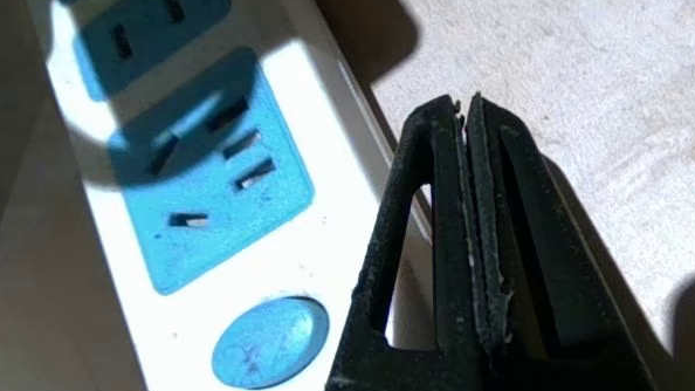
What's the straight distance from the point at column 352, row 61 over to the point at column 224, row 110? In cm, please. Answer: Around 3.7 cm.
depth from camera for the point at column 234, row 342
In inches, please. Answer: Around 5.2 in.
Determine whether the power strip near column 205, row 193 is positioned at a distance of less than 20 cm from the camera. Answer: Yes
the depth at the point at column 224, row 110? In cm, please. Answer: Estimated at 14.2 cm.
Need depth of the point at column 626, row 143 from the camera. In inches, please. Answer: It's roughly 5.3 in from the lens.
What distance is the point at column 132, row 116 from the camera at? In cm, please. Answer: The point at column 132, row 116 sits about 14.9 cm away.
